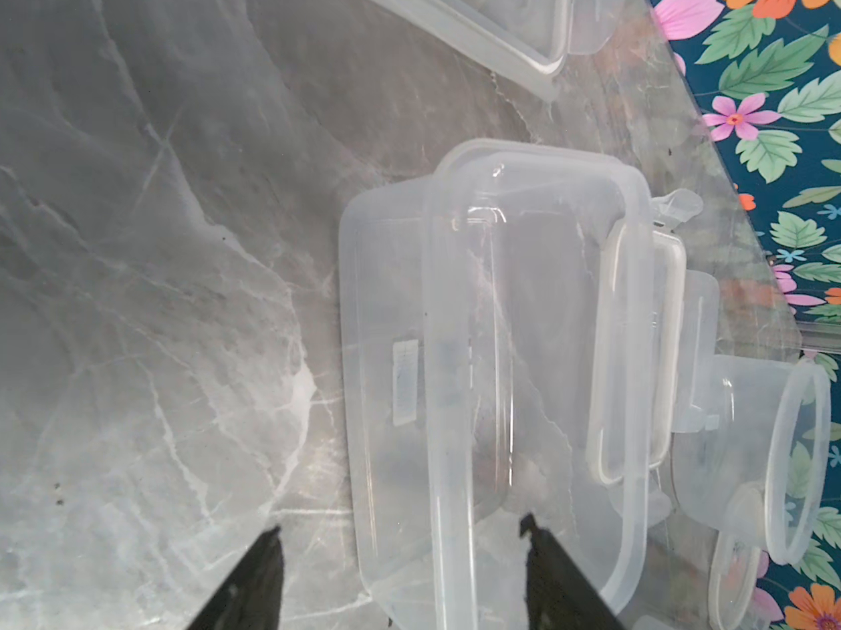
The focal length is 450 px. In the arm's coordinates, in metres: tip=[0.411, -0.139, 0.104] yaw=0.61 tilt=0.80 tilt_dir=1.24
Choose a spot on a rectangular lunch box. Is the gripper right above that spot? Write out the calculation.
Rectangular lunch box: pixel (486, 346)
Where the gripper would land: (259, 443)
Gap right in the picture ≈ 0.117 m
Gap up in the picture ≈ 0.023 m
Picture right, in the arm's axes = (cos(yaw), sin(yaw)) = (cos(0.61), sin(0.61)) = (0.820, 0.573)
Picture up, in the arm's axes = (-sin(yaw), cos(yaw)) = (-0.573, 0.820)
Move = gap right * picture right + gap up * picture up = 0.117 * (0.820, 0.573) + 0.023 * (-0.573, 0.820) = (0.083, 0.086) m
Target = tip + move = (0.411, -0.139) + (0.083, 0.086) = (0.494, -0.053) m
Distance to move = sqrt(0.083^2 + 0.086^2) = 0.120 m
Lined up (within 0.02 m)? 0.120 >= 0.02, so no
